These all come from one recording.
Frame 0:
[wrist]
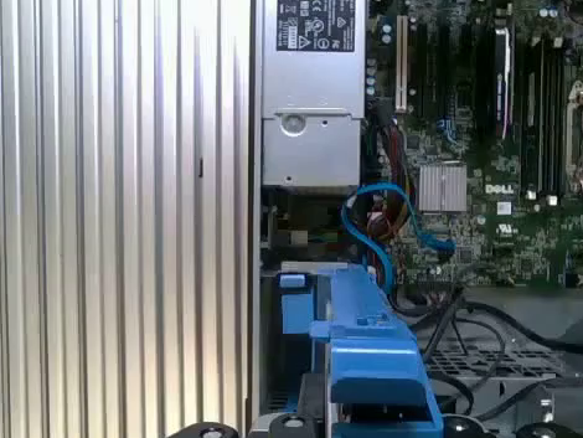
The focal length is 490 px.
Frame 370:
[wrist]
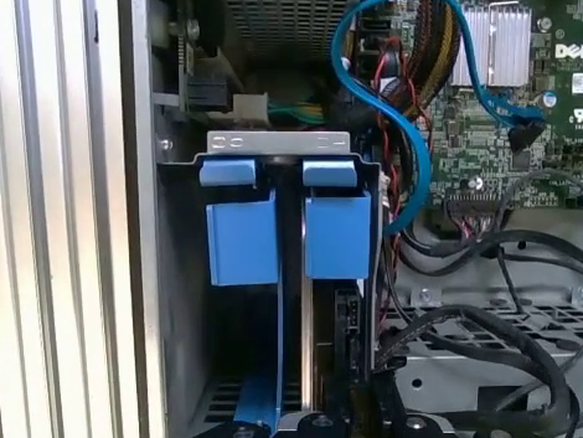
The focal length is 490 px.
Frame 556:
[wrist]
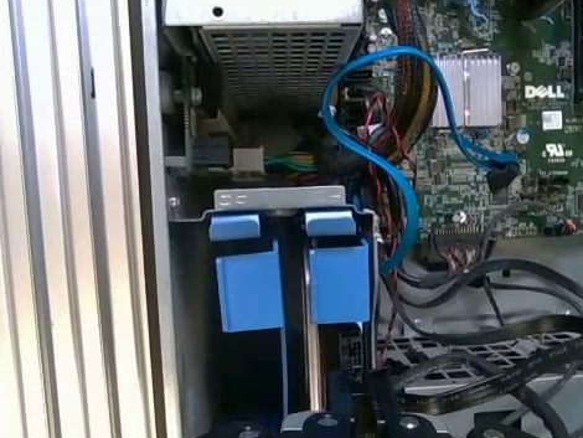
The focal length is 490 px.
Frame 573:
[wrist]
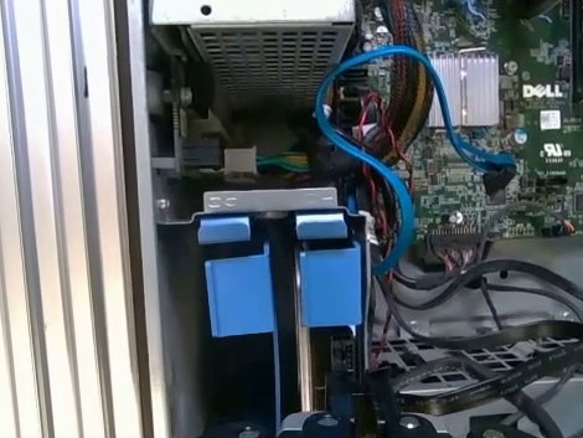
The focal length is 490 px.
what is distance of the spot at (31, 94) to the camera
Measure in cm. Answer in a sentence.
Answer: Measured from the camera, the spot at (31, 94) is 30.9 centimetres away.
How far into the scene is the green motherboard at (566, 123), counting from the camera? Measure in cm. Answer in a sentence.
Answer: Seen from the camera, the green motherboard at (566, 123) lies at a depth of 30.5 centimetres.
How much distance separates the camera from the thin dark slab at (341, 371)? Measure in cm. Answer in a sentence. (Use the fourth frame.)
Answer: Measured from the camera, the thin dark slab at (341, 371) is 16.9 centimetres away.
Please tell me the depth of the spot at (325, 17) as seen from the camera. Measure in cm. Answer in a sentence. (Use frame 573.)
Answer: The spot at (325, 17) is at a depth of 15.4 centimetres.
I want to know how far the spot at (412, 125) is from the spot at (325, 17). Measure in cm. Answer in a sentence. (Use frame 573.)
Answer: The estimated distance from the spot at (325, 17) to the spot at (412, 125) is 10.0 centimetres.
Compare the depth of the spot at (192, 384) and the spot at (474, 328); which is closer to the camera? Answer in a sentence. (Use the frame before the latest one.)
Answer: When the spot at (192, 384) and the spot at (474, 328) are compared by distance to the camera, the closer is the spot at (192, 384).
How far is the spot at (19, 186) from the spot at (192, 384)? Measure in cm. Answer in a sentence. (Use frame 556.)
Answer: A string stretched from the spot at (19, 186) to the spot at (192, 384) would measure 19.3 centimetres.
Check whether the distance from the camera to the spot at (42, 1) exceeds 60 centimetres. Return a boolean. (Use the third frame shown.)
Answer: false
